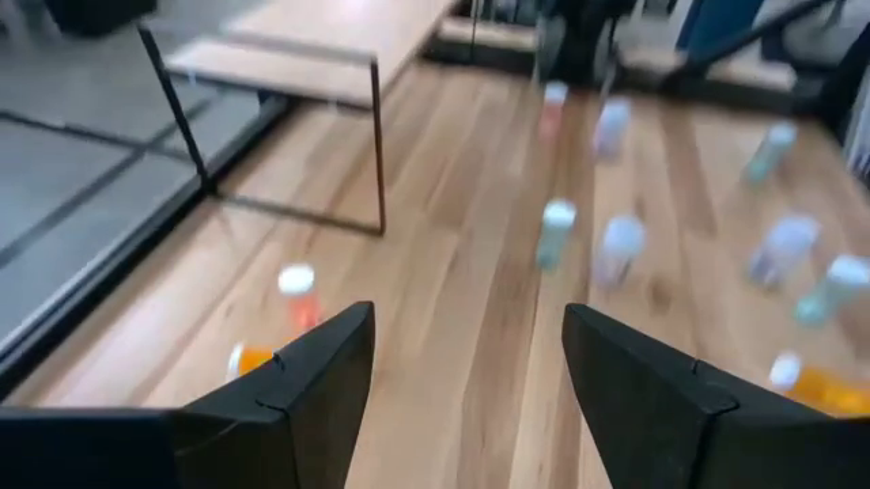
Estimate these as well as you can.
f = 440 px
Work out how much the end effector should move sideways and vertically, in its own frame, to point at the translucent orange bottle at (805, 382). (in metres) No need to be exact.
right 0.28 m / down 0.16 m

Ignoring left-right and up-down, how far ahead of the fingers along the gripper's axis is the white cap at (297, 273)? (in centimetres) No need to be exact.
approximately 20 cm

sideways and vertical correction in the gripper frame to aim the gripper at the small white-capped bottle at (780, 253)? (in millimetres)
right 299 mm / down 84 mm

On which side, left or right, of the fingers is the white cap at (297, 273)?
left

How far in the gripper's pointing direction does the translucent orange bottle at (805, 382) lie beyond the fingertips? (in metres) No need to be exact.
approximately 0.19 m

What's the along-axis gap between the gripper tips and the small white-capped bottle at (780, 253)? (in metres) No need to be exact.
approximately 0.27 m

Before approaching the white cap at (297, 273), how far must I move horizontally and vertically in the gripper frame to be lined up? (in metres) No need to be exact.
left 0.12 m / down 0.07 m

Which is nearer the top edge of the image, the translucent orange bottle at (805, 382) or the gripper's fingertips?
the gripper's fingertips

